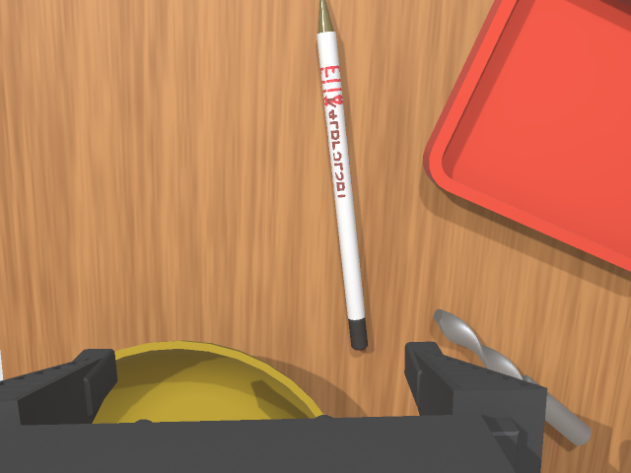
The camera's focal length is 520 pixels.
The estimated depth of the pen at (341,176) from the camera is 197 mm.
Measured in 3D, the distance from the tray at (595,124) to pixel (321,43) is 108 mm.
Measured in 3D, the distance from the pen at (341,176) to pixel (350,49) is 47 mm.
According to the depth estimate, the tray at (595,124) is 195 mm from the camera.
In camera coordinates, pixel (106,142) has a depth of 202 mm.
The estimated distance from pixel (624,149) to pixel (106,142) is 199 mm.
